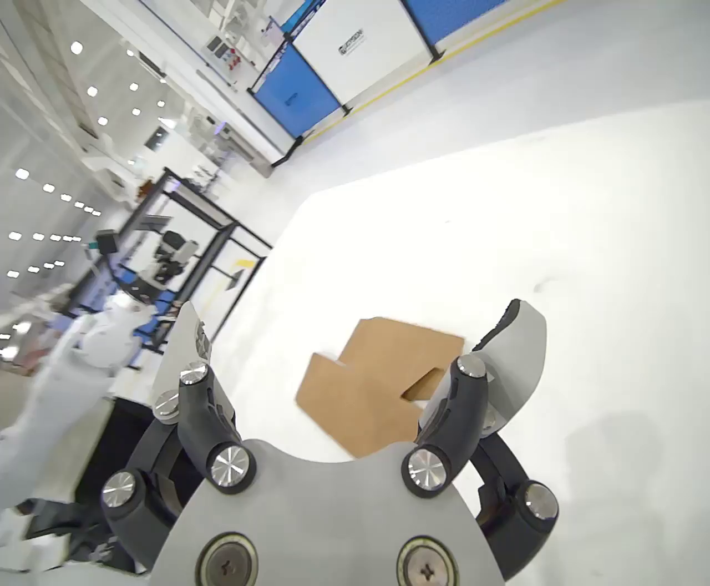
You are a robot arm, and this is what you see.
Operator: Looking at this photo, what's the depth of the surface at [537, 97]?
Robot: The depth is 1284 millimeters.
Operator: Looking at this photo, what's the depth of the carton located at [371, 389]?
Robot: The depth is 314 millimeters.
Operator: Looking at this photo, what's the depth of the surface at [290, 427]?
Robot: The depth is 379 millimeters.
Operator: Looking at this photo, what's the depth of the surface at [338, 398]?
Robot: The depth is 346 millimeters.
Operator: Looking at this photo, what's the depth of the surface at [409, 510]?
Robot: The depth is 52 millimeters.
Operator: Looking at this photo, what's the depth of the surface at [618, 309]?
Robot: The depth is 184 millimeters.
